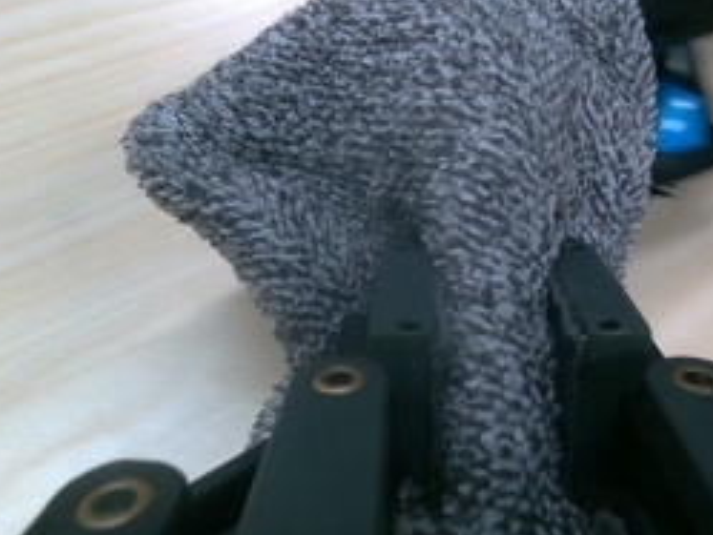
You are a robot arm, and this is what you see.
The cloth at pixel (448, 144) is how far from the camera (millimeters)?
86 millimetres
What's the camera's distance to the spot at pixel (216, 433) (millimeters)?
158 millimetres
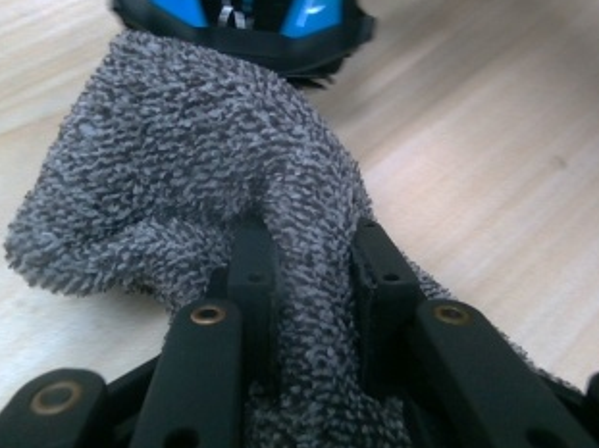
The grey cloth at pixel (193, 174) is how far from the camera (millimeters)?
83 millimetres
What's the camera's distance to the spot at pixel (178, 131) (millimeters)?
81 millimetres
